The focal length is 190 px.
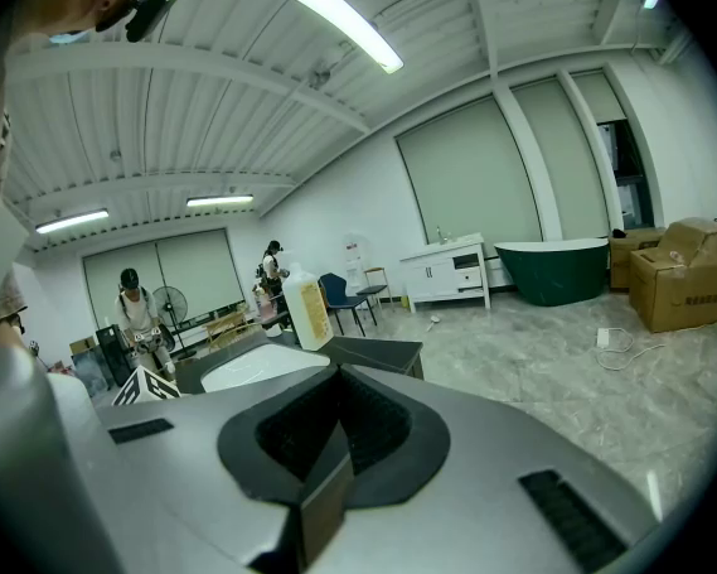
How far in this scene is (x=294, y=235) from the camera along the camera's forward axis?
4.128 meters

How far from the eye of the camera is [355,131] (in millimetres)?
2476

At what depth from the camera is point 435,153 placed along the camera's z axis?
226.1cm

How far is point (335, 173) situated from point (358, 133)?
862 mm

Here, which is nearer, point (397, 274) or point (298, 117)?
point (298, 117)

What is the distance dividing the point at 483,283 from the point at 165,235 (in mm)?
5778

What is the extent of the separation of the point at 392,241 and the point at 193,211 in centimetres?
433.5

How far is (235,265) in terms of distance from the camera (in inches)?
165.82

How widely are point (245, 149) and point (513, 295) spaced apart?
4126 mm

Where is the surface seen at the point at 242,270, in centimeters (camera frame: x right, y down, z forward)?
(-293.0, -38.9, 429.4)

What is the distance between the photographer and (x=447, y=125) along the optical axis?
6.633ft

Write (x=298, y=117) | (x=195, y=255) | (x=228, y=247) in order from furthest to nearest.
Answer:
1. (x=228, y=247)
2. (x=195, y=255)
3. (x=298, y=117)

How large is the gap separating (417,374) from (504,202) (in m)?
2.674

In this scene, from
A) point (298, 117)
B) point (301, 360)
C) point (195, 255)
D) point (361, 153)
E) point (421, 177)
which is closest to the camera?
point (301, 360)

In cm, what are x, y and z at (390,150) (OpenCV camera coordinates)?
(52.7, -210.5, 254.7)

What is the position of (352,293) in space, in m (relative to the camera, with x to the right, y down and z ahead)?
(-0.107, 0.110, 3.271)

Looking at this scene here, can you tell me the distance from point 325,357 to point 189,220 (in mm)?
5006

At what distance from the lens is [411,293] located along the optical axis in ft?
8.131

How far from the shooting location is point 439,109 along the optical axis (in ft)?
6.431

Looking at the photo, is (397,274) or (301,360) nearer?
(301,360)

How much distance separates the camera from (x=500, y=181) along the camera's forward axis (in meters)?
1.947

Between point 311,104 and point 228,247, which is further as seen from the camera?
point 228,247

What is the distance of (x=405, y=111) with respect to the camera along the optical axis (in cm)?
200.8
